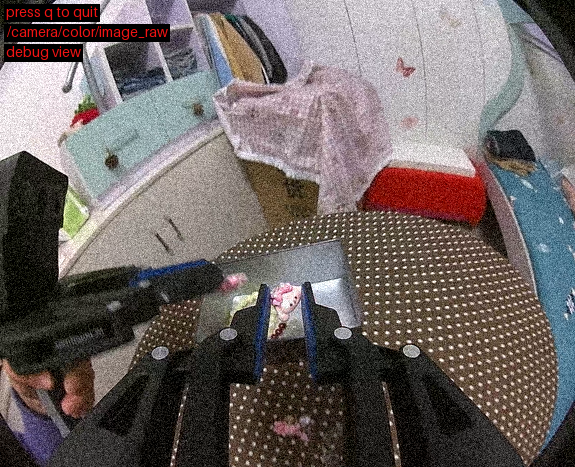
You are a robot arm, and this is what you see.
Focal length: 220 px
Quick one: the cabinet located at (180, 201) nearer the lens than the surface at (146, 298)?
No.
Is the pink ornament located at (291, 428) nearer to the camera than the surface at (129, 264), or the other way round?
pink ornament located at (291, 428)
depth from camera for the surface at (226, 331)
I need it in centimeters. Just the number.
7.9
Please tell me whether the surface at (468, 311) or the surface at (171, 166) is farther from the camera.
surface at (171, 166)
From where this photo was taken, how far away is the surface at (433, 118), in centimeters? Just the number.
97.7
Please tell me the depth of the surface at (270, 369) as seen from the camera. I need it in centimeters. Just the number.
19.9
